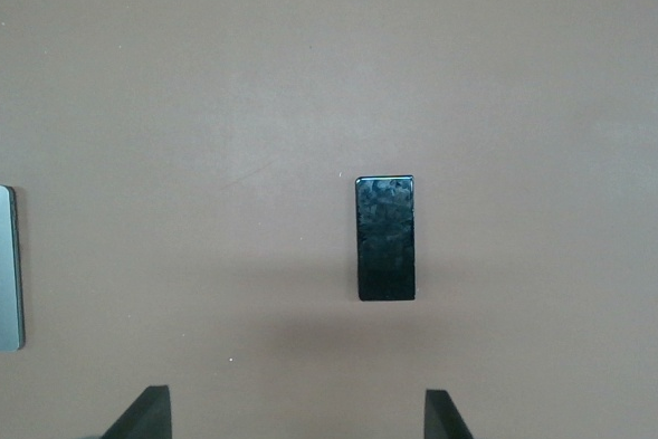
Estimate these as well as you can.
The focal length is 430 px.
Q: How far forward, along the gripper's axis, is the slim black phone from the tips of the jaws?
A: 38.0 cm from the fingertips.
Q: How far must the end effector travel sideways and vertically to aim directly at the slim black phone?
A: About 8.7 cm right and 2.3 cm up.
